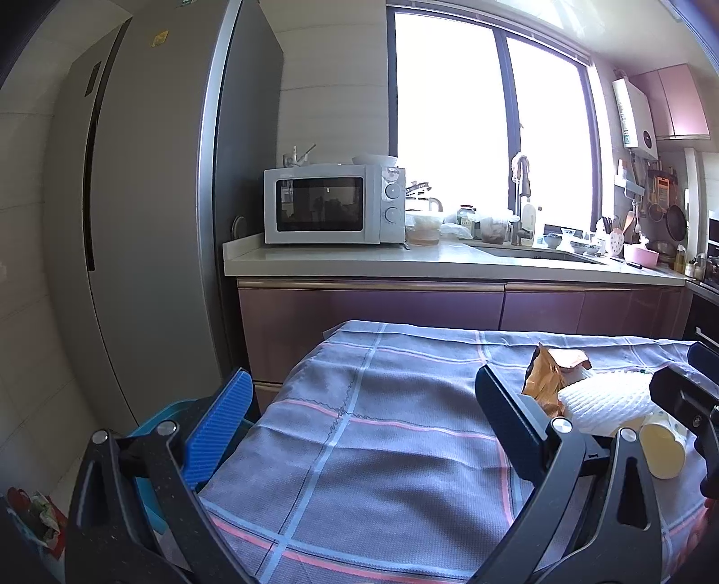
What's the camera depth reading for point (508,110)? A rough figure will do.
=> 113 centimetres
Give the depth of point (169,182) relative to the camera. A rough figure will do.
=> 51 centimetres
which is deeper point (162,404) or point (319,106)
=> point (319,106)
